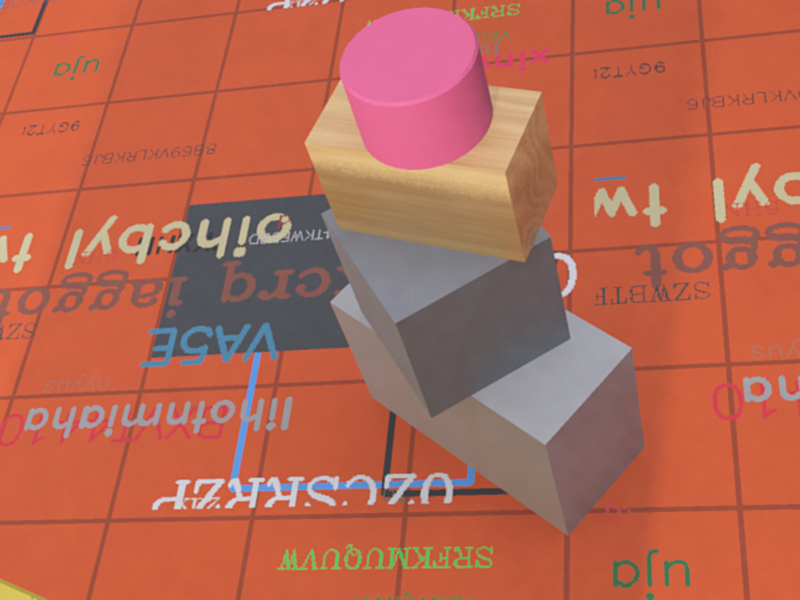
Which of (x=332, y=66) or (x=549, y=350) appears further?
(x=332, y=66)

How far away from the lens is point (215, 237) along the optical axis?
0.474m

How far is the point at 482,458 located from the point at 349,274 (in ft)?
0.242

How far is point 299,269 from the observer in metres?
0.455

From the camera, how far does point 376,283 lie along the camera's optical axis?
1.029 ft

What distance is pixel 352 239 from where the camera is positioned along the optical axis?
1.064 ft

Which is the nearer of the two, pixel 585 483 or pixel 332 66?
pixel 585 483

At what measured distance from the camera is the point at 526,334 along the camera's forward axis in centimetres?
33.4

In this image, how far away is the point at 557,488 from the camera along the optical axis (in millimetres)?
346

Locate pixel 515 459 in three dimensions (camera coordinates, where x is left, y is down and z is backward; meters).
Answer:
(-0.033, 0.045, -0.353)

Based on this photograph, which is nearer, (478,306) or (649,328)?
(478,306)

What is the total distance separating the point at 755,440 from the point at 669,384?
0.107ft

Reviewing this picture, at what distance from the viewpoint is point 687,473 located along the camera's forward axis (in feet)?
1.220

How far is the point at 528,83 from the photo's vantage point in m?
0.487

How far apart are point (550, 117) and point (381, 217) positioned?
6.96 inches

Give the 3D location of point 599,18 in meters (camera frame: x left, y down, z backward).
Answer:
(-0.081, -0.114, -0.501)

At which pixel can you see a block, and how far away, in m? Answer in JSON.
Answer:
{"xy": [453, 310], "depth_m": 0.312}

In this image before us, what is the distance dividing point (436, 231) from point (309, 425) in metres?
0.124
